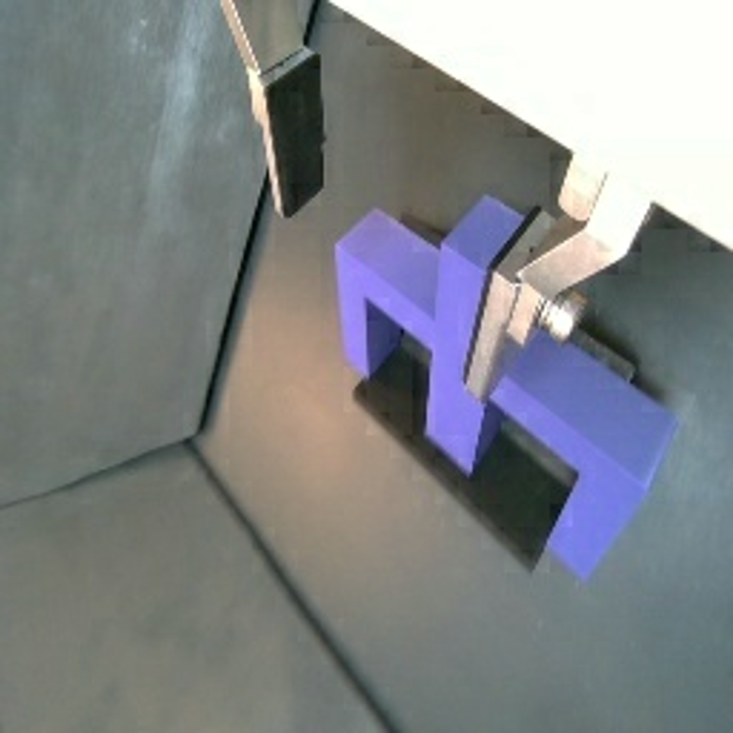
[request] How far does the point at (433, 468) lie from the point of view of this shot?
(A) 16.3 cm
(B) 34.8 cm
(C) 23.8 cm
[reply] (C)
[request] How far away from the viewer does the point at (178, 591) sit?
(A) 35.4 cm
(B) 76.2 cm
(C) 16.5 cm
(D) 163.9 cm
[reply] (A)
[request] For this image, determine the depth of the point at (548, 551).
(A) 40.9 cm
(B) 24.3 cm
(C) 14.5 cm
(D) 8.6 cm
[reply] (B)
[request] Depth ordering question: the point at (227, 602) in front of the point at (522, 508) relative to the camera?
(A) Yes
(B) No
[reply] (B)
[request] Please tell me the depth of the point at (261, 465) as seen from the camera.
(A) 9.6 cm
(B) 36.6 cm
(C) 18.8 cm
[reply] (B)
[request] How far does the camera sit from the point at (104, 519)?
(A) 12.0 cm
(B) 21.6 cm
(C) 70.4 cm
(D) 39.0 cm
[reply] (D)
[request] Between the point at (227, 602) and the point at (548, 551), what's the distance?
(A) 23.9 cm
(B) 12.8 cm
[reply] (A)
